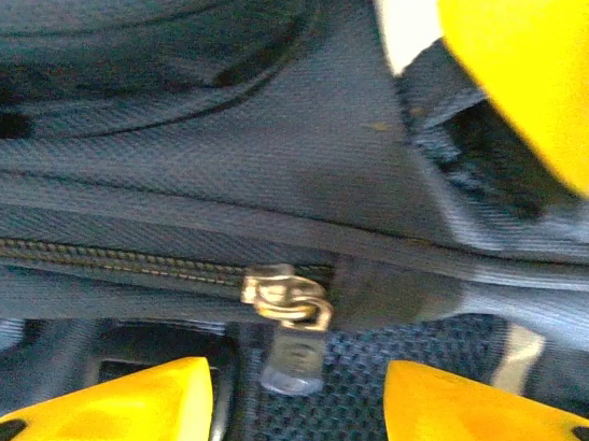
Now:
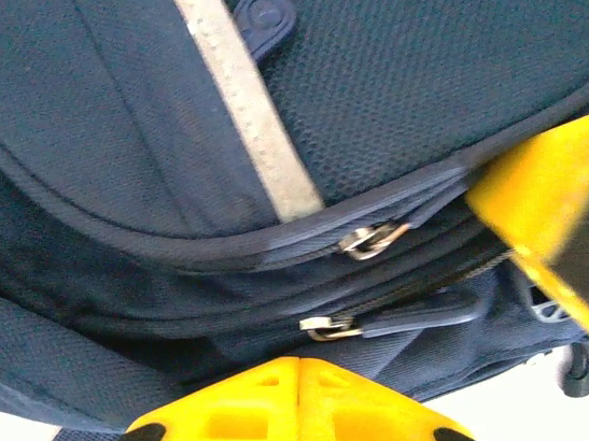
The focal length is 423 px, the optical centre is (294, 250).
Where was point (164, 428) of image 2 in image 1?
on the gripper
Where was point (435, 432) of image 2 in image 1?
on the gripper
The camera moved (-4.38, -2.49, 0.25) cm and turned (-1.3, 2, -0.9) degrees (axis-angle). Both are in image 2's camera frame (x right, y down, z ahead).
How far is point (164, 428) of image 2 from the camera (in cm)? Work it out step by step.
Same point in image 1: it moves with the camera, so can't triangulate
Depth by eye ≈ 6.3 cm
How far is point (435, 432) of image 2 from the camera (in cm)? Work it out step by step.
Same point in image 1: it moves with the camera, so can't triangulate
Depth by eye ≈ 6.2 cm
